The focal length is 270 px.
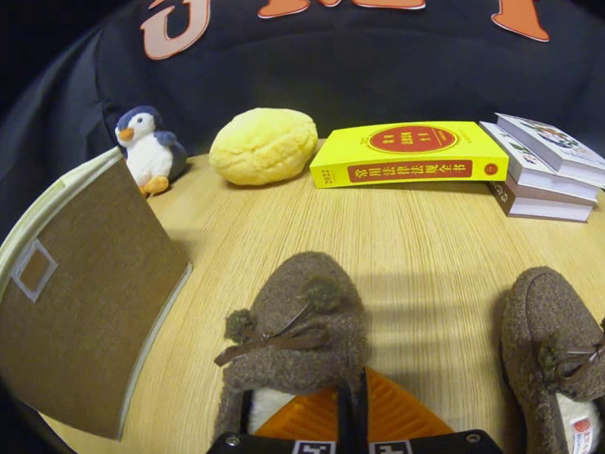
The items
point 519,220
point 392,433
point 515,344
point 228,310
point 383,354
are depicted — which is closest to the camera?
point 392,433

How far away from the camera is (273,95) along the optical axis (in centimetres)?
59.4

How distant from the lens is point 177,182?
525mm

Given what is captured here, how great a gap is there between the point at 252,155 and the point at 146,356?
31.1cm

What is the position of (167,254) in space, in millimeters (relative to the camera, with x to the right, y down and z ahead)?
(-144, 28, 255)

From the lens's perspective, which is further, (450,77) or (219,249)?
(450,77)

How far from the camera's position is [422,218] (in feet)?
0.98

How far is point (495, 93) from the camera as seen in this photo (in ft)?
1.39

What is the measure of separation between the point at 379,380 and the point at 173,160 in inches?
22.19

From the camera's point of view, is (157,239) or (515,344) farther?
(157,239)

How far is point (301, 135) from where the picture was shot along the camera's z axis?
0.37 metres

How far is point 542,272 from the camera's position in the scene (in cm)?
13.7

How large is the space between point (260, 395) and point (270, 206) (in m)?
0.30

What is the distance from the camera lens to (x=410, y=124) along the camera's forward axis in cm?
42.7

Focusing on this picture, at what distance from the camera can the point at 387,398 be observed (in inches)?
3.53

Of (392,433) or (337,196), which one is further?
(337,196)

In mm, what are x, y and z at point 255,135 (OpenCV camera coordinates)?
(-71, -148, 357)

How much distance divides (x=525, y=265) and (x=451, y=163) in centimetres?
17.5

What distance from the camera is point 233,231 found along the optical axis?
338 millimetres

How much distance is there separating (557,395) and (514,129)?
48.2 cm

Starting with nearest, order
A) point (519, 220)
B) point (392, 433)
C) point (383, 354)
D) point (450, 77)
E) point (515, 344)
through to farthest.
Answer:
point (392, 433)
point (515, 344)
point (383, 354)
point (519, 220)
point (450, 77)

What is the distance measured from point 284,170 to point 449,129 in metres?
0.28

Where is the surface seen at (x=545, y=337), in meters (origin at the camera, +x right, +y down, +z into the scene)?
(0.135, 0.068, 0.091)
